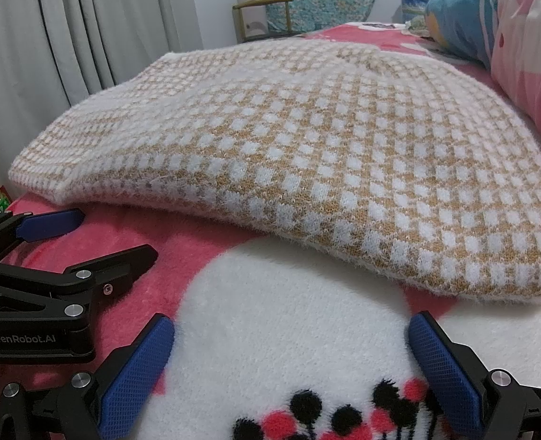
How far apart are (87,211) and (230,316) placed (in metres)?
0.161

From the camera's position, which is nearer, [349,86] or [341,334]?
[341,334]

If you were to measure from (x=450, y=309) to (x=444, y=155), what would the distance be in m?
0.083

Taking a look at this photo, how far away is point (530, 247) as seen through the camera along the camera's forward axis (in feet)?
0.299

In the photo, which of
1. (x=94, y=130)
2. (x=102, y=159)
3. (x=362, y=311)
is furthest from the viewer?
(x=94, y=130)

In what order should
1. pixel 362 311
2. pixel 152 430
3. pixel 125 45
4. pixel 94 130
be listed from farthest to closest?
pixel 125 45, pixel 94 130, pixel 362 311, pixel 152 430

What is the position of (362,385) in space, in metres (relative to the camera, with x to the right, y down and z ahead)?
(0.032, 0.058, 0.089)

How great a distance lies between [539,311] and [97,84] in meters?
2.425

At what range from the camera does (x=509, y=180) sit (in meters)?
0.118

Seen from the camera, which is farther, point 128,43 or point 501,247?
point 128,43

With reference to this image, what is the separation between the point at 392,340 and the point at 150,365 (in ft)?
0.297

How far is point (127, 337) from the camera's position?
0.116 m

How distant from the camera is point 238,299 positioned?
0.124 meters

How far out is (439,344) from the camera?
0.262ft

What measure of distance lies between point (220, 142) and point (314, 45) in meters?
0.263

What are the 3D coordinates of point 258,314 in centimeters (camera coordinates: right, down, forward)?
(-0.5, 3.9, 11.7)

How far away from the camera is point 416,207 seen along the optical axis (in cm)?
12.1

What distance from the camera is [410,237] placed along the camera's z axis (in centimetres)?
11.1

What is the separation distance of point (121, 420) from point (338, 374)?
75mm

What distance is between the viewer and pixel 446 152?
0.452 feet

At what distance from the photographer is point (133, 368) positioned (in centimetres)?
7.6

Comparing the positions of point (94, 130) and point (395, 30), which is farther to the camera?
point (395, 30)

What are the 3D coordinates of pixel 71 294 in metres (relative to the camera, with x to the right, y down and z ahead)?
(-0.089, 0.030, 0.105)
